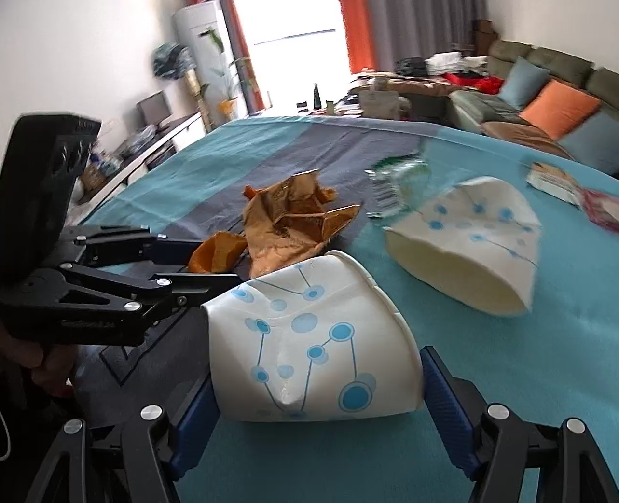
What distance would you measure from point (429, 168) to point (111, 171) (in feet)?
7.457

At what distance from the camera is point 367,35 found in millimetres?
2875

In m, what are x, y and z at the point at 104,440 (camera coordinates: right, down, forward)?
(-0.060, 0.052, 0.057)

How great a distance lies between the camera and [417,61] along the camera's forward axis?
8.080 ft

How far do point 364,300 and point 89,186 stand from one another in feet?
7.535

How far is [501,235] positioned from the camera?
142mm

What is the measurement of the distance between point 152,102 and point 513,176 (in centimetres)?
318.8

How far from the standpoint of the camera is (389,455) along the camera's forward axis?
105mm

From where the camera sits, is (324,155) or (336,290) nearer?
(336,290)

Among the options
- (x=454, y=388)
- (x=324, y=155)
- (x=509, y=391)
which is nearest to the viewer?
(x=454, y=388)

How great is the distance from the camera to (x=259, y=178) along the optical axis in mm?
319

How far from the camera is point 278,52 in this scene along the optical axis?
333.6 cm

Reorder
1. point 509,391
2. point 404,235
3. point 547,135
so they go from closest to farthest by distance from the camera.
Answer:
point 509,391 → point 404,235 → point 547,135

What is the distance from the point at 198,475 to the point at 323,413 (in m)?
0.085

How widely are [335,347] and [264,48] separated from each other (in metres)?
4.301

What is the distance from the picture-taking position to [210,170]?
371mm

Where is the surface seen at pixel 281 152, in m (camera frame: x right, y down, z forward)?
(-0.036, -0.126, 0.362)

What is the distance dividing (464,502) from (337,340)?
9.5 centimetres

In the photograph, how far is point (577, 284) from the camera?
14.4cm

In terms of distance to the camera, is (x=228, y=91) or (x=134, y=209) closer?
(x=134, y=209)

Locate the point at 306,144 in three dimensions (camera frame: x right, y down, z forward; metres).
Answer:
(-0.005, -0.139, 0.368)

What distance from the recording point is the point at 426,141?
12.63 inches

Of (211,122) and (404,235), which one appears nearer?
(404,235)
